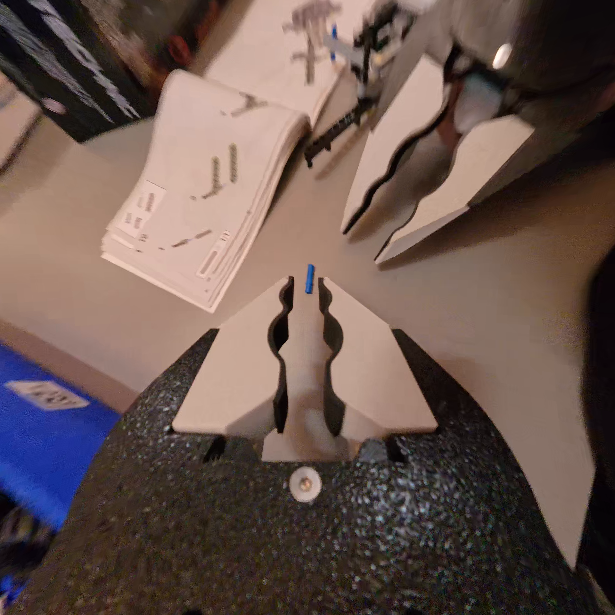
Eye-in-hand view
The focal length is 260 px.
Between the open instruction booklet at pixel x=206, y=186 and the blue bin at pixel x=43, y=416, which is at greater depth?
A. the blue bin
B. the open instruction booklet
B.
What depth does the camera see point x=610, y=163 at?
A. 57 cm
B. 34 cm
C. 20 cm
D. 96 cm
C.
Let me know whether the grey table at pixel x=466, y=316 is farther from the camera than 8 cm.
A. Yes
B. No
A.
Please report the distance between the lens and the black beam at pixel x=332, y=133.
A. 45 cm
B. 20 cm
B.
How far away does point x=303, y=437 sit from the point where this was shot?
A. 12 cm
B. 19 cm
C. 8 cm
D. 28 cm
B.
What's the 3D distance the black beam at pixel x=332, y=133 to the small blue Lego pin at pixel x=309, y=278?
A. 5 cm
B. 3 cm
C. 8 cm
D. 12 cm
D.
